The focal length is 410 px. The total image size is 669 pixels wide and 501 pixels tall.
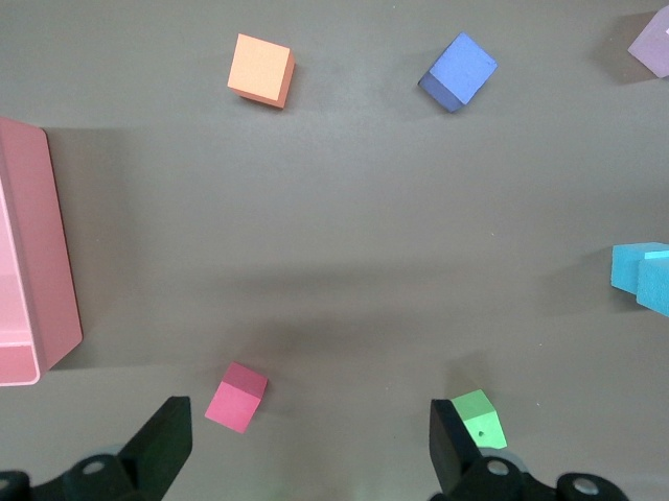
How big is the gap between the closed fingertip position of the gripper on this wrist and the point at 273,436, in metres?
0.509

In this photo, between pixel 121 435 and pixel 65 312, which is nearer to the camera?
pixel 65 312

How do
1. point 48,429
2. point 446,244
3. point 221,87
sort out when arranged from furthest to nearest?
point 48,429 → point 446,244 → point 221,87

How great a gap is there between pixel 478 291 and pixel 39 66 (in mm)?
653

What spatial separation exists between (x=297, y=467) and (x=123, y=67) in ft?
2.031

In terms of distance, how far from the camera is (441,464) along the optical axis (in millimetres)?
129

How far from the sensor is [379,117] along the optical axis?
20.96 inches

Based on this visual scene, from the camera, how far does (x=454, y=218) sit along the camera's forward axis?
0.560 meters

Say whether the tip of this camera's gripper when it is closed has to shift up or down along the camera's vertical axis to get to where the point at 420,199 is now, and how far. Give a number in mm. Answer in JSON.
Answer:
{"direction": "up", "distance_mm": 138}

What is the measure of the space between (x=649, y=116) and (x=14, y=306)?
90.9cm

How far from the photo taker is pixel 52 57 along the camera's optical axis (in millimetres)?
508

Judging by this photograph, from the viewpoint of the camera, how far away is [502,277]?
57.8cm

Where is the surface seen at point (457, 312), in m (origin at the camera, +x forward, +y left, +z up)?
(0.586, -0.173, -0.083)

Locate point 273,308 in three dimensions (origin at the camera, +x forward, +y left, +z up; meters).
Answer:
(0.578, 0.092, -0.076)

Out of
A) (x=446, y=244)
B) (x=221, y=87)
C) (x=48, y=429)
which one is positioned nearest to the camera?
(x=221, y=87)

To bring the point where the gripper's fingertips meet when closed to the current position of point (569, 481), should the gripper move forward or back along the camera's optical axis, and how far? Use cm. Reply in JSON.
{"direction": "back", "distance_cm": 6.7}

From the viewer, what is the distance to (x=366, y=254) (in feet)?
1.859

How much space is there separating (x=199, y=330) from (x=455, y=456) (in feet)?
1.716

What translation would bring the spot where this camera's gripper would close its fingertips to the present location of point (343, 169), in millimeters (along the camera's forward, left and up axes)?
(380, -18, 177)

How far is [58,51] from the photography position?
50.7cm

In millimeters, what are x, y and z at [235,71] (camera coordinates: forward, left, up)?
(459, 116, 209)

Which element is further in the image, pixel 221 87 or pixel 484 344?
pixel 484 344

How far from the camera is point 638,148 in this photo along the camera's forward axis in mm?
548

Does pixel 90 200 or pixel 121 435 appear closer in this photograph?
pixel 90 200

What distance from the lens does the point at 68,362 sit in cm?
58.5

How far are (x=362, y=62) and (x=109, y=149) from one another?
0.351 metres

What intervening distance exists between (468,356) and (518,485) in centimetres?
53.2
